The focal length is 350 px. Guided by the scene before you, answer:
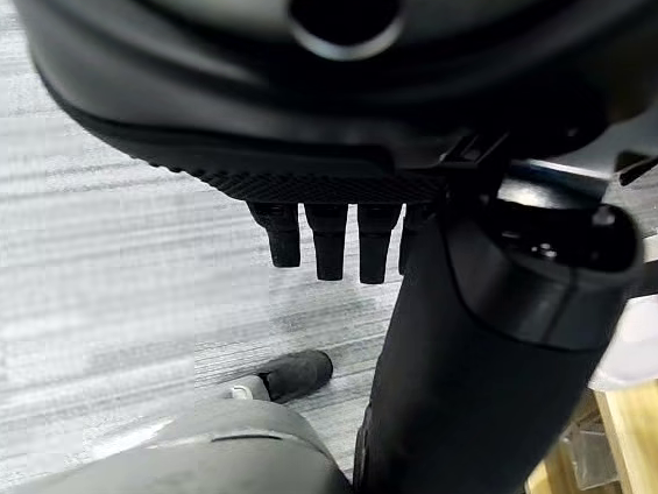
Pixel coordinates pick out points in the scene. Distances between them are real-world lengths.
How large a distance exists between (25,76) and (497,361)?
2.666 feet

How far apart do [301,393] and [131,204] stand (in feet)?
1.28

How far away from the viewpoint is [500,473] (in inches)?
2.40

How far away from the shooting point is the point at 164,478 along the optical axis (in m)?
0.08

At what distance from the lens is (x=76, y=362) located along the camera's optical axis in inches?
20.91

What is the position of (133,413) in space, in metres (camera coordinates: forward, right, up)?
(0.520, -0.277, -0.237)

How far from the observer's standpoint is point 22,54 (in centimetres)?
62.0

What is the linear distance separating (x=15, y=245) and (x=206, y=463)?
25.22 inches

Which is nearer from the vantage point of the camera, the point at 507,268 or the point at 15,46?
the point at 507,268

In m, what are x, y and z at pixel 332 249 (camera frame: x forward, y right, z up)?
(0.176, 0.002, -0.002)

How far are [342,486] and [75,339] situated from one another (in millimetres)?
585

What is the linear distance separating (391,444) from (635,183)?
80.3 centimetres

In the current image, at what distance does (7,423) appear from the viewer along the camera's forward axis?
0.51 metres

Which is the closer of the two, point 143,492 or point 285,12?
point 285,12

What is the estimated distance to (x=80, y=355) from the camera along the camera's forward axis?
20.99 inches

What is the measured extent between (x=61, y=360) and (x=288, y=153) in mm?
628

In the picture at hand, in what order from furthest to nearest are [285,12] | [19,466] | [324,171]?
[19,466] > [324,171] > [285,12]

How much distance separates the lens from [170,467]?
0.08 meters

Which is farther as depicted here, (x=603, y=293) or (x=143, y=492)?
(x=143, y=492)

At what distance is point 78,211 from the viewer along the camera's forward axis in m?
0.57

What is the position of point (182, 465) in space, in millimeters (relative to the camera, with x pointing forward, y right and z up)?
(82, -33, -50)

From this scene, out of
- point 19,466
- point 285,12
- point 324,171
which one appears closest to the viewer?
point 285,12

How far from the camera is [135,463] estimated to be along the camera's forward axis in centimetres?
8.5
